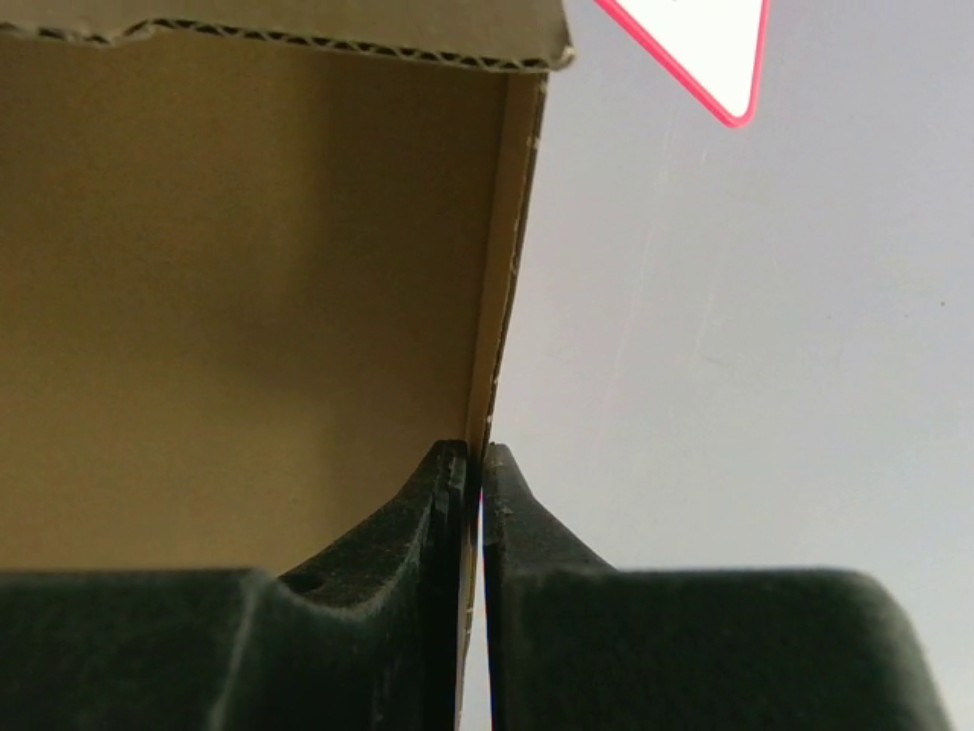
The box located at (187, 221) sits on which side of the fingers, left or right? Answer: left
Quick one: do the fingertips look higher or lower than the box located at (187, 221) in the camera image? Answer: lower
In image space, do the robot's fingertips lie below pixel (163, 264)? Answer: yes
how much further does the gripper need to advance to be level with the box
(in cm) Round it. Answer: 4
